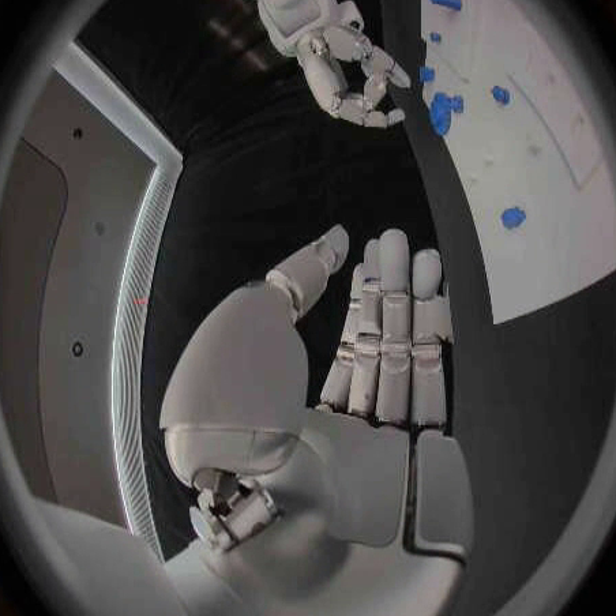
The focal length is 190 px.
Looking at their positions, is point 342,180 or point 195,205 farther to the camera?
point 195,205

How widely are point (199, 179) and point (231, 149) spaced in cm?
32.3

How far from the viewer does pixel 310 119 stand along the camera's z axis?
37.55 inches

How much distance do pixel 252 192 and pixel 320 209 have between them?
44.8 cm

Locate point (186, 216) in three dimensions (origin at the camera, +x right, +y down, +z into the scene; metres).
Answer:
(-0.922, -0.551, 1.148)

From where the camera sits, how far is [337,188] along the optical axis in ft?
2.61

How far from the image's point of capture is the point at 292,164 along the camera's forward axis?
91.3 cm

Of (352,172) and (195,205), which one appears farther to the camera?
(195,205)

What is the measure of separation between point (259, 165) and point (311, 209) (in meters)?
0.50

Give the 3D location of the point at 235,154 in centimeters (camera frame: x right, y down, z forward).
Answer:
(-53.8, -89.7, 111.3)

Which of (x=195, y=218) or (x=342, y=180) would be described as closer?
(x=342, y=180)

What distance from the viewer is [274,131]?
1029 mm

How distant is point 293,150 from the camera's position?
93.3 cm

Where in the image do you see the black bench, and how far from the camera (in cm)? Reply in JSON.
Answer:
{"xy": [254, 156], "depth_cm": 103.5}

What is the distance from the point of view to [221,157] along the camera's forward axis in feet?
3.84

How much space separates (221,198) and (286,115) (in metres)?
0.67

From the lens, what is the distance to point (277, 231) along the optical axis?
0.85 m

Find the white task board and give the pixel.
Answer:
(553, 209)

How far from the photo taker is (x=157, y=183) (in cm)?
117.3
